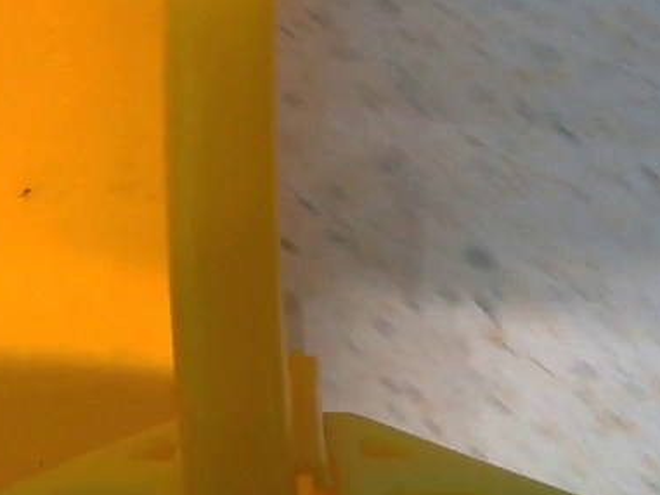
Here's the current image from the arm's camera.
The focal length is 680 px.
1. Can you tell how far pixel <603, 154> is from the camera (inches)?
5.3in
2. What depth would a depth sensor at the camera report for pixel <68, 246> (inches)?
5.3in
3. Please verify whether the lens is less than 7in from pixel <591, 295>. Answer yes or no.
yes
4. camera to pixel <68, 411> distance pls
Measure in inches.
5.3in
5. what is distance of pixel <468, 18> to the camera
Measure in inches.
5.3in
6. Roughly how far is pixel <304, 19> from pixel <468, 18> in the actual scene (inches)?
1.3in
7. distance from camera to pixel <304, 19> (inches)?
5.3in
